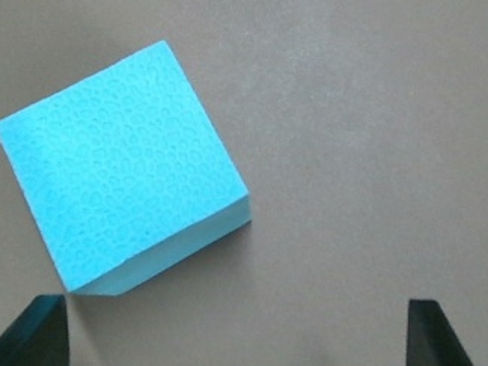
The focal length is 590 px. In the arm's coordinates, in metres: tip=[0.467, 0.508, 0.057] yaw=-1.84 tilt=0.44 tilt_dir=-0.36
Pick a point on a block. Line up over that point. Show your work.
Block: at (131, 184)
Spot straight below the gripper: (244, 308)
Offset right in the image ≈ -0.034 m
Offset up in the image ≈ 0.036 m
Image right, in the arm's axes = (cos(yaw), sin(yaw)) = (cos(-1.84), sin(-1.84)) = (-0.266, -0.964)
Image up, in the arm's axes = (-sin(yaw), cos(yaw)) = (0.964, -0.266)
Move = offset right × image right + offset up × image up = -0.034 × (-0.266, -0.964) + 0.036 × (0.964, -0.266) = (0.044, 0.023) m
Target = tip + move = (0.467, 0.508) + (0.044, 0.023) = (0.511, 0.531) m
Distance to move = √(0.044² + 0.023²) = 0.050 m
Lined up before the move (within 0.02 m)? 0.050 ≥ 0.02, so no
